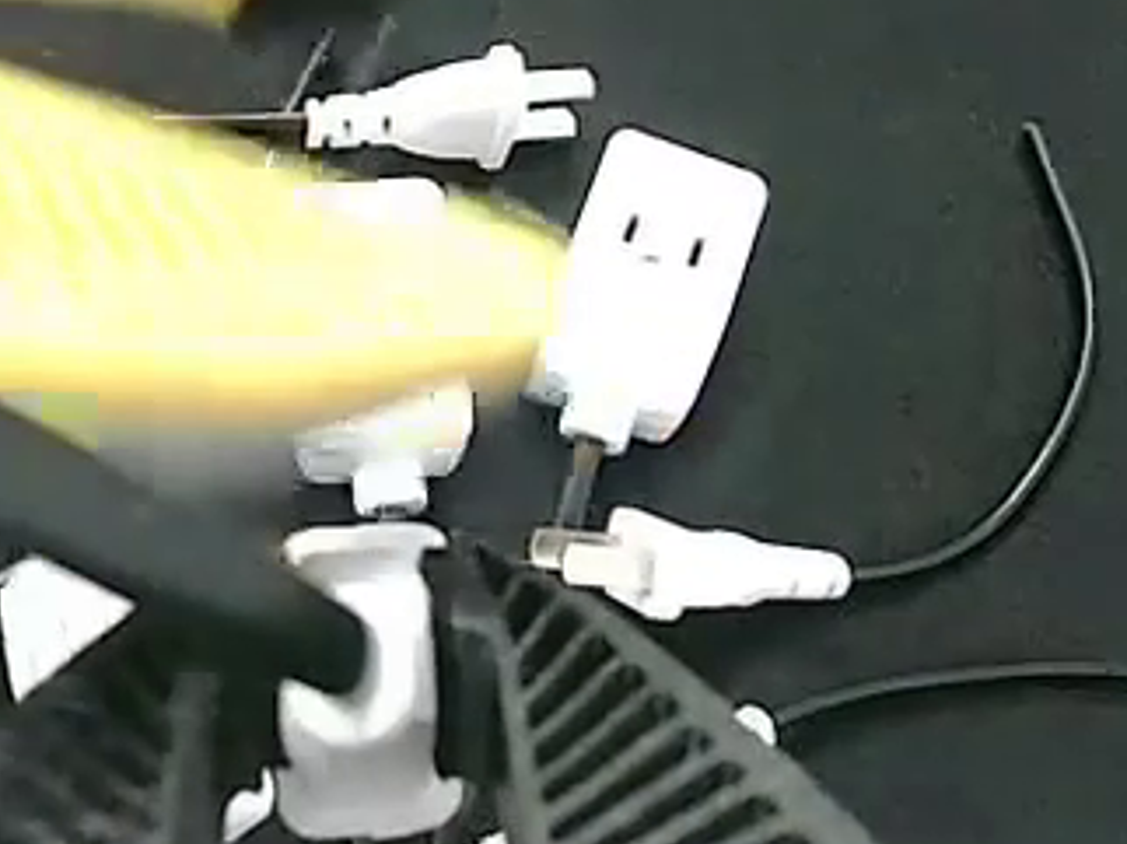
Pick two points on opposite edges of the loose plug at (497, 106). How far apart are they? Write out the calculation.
Physical size: about 4.7 cm
Edge pixels: (351, 150), (593, 78)
Size in the image = sqrt((593 - 351)^2 + (150 - 78)^2) = 252 px
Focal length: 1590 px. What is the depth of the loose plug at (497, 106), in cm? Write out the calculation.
Distance = focal length * physical size / size in the image = 1590 * 4.7 / 252 = 29.7 cm
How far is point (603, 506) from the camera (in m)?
0.268
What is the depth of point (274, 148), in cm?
28.9
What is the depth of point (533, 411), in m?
0.274
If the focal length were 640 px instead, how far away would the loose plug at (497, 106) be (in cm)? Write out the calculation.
Distance = focal length * physical size / size in the image = 640 * 4.7 / 252 = 11.9 cm
